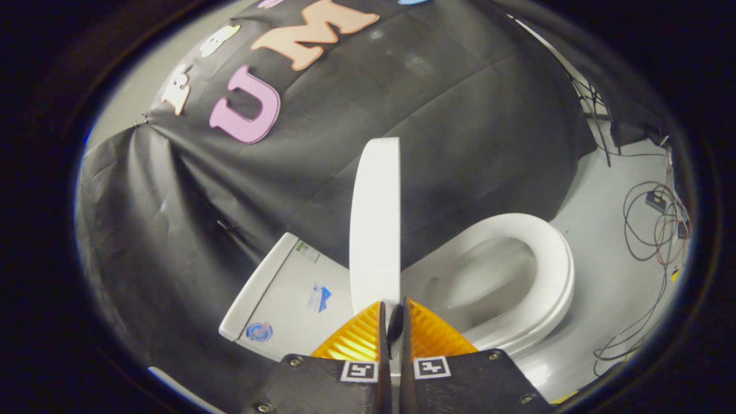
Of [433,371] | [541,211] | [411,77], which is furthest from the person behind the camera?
[541,211]

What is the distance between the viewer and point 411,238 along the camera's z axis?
78.7 centimetres

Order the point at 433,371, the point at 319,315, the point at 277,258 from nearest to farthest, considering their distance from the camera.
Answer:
the point at 433,371 < the point at 319,315 < the point at 277,258

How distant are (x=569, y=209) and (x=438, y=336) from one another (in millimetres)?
870

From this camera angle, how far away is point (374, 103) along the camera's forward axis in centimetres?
57.7

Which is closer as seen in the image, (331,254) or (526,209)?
(526,209)

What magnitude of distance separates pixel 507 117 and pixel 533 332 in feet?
2.136

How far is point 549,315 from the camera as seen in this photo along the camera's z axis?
0.167 m

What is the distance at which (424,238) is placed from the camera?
77.9 centimetres

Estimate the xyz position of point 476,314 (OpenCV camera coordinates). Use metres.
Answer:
(0.221, 0.254, 0.343)

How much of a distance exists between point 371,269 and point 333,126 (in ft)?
2.030

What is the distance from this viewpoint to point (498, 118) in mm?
508

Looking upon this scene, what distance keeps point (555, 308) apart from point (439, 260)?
1.021 feet

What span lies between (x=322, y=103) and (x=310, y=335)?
2.353 ft

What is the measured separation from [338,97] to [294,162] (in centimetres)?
29.6

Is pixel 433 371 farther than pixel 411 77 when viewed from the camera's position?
No

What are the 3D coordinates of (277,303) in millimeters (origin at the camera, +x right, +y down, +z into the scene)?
(-176, 199, 330)

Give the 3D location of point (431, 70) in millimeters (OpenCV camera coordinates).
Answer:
(170, -476, 486)

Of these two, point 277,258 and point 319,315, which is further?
point 277,258

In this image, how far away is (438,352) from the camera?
0.070 meters

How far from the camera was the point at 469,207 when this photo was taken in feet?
2.219

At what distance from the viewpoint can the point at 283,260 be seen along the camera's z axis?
428 millimetres

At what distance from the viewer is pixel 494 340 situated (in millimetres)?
204
